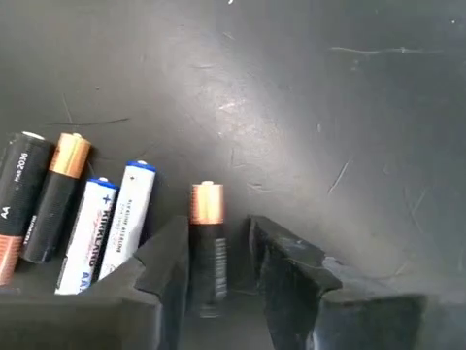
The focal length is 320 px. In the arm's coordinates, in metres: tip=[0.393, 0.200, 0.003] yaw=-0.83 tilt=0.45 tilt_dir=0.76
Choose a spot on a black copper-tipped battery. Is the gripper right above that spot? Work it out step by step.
Black copper-tipped battery: at (207, 238)
Going straight down, the gripper lands at: (218, 230)
Error right in the picture ≈ -0.004 m
Error up in the picture ≈ -0.003 m
Picture right, in the arm's axes = (cos(yaw), sin(yaw)) = (cos(-0.83), sin(-0.83)) = (0.675, -0.738)
Picture up, in the arm's axes = (-sin(yaw), cos(yaw)) = (0.738, 0.675)
Move = error right × picture right + error up × picture up = -0.004 × (0.675, -0.738) + (-0.003) × (0.738, 0.675) = (-0.005, 0.001) m
Goal = tip + move = (0.393, 0.200) + (-0.005, 0.001) = (0.388, 0.201) m
Distance to move = √((-0.005)² + 0.001²) = 0.005 m
Lined up (within 0.02 m)? 0.005 < 0.02, so yes
